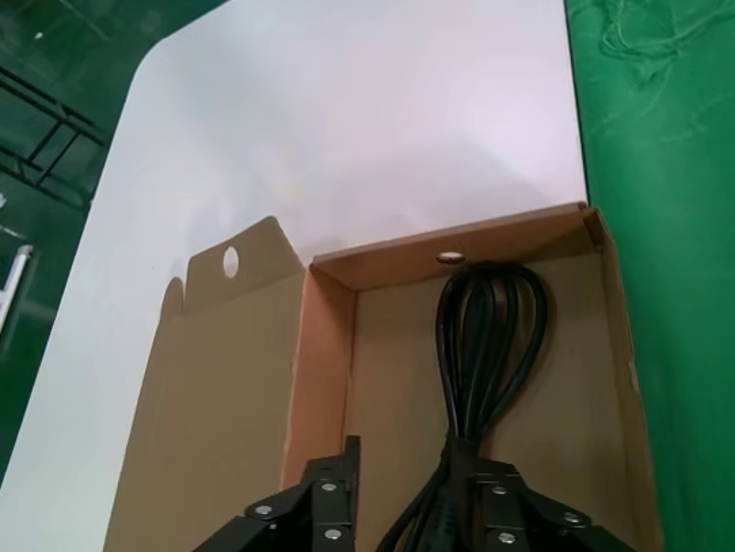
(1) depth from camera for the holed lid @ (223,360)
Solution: Approx. 35.8 centimetres
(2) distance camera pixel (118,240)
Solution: Approx. 52.6 centimetres
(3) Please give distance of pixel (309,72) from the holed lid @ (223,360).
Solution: Approx. 26.1 centimetres
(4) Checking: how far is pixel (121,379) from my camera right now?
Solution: Approx. 45.6 centimetres
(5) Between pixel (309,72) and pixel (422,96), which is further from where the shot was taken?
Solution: Pixel (309,72)
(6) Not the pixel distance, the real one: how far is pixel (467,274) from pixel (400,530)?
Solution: Approx. 14.6 centimetres
